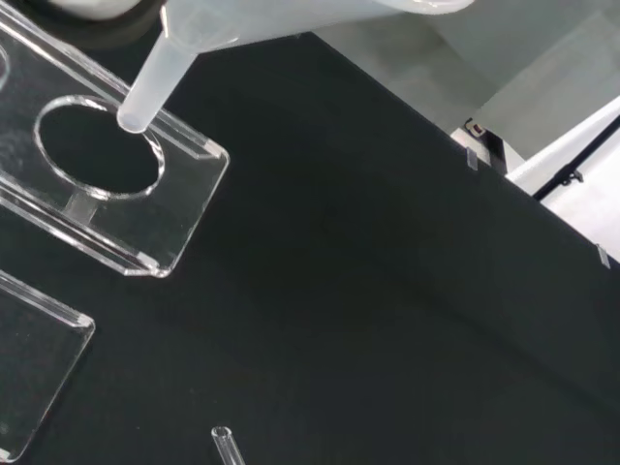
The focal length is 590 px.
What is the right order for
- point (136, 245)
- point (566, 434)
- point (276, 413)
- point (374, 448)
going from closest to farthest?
point (136, 245) < point (276, 413) < point (374, 448) < point (566, 434)

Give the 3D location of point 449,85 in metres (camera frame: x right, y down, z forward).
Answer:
(0.285, -0.308, 1.237)

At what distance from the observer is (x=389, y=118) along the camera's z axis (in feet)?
2.551

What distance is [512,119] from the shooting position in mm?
2651

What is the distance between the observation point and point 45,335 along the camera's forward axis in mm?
354

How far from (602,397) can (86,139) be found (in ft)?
2.064

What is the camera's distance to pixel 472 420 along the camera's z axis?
54.3 centimetres

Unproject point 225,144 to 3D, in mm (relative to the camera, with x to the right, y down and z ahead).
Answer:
(-81, -83, 550)

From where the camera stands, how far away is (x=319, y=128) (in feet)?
2.173

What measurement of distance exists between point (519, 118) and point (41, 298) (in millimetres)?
2577

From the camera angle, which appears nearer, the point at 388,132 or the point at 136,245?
the point at 136,245

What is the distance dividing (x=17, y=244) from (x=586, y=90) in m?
2.555

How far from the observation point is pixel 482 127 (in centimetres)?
272.9

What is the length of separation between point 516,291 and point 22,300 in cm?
55.8

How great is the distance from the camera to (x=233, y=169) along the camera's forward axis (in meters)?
0.539

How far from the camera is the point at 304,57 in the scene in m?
0.732

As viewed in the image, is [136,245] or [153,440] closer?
[136,245]

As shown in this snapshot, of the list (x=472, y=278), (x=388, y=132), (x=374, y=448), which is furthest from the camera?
(x=388, y=132)

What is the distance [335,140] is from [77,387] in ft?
1.342

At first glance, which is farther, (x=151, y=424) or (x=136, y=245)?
(x=151, y=424)

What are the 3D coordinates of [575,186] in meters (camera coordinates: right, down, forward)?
(0.543, -0.097, 1.232)

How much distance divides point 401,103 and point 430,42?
1.327 ft

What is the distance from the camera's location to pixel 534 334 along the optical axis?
2.268ft
